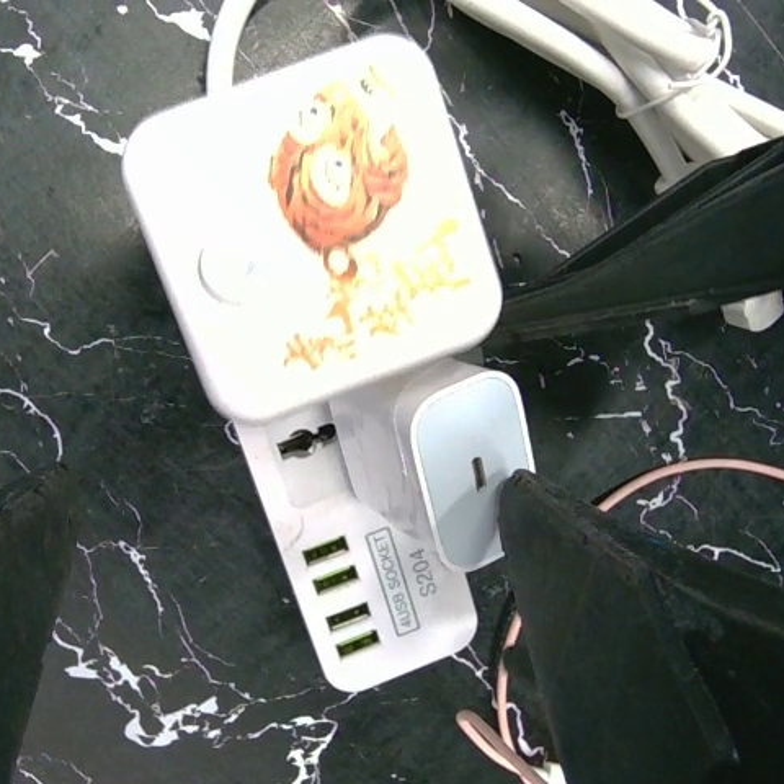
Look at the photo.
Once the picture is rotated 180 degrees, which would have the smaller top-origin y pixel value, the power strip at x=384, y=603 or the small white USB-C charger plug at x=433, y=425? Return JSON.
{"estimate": "the power strip"}
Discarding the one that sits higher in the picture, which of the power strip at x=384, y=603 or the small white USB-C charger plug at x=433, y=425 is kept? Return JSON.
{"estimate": "the power strip"}
